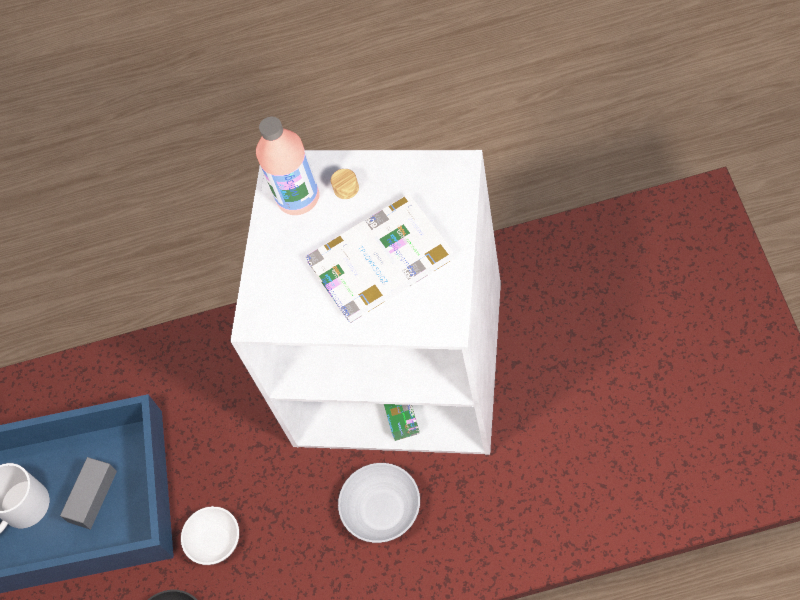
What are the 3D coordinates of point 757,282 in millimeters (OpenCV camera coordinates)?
(598, -29, 2123)

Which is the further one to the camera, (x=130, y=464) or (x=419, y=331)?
(x=130, y=464)

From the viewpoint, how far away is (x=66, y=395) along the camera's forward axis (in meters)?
2.204

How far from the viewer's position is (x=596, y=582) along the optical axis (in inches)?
111.68

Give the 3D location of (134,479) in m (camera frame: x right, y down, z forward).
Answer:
(-0.441, 0.298, 2.110)

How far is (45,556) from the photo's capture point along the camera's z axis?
206.9 cm

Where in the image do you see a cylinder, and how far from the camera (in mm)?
(344, 183), 1801 mm

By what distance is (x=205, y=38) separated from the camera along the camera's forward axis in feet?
12.183

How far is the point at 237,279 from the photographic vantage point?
3.324 meters

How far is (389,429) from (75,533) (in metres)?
0.542

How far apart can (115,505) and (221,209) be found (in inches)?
57.45

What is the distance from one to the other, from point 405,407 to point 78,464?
1.856 ft

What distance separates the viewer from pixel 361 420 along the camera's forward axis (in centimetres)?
209.7

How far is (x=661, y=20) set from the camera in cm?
352.0

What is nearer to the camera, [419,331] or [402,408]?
[419,331]

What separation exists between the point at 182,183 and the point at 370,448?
161.7 cm

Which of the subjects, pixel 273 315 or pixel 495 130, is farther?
pixel 495 130

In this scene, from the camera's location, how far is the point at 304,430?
2.103 meters
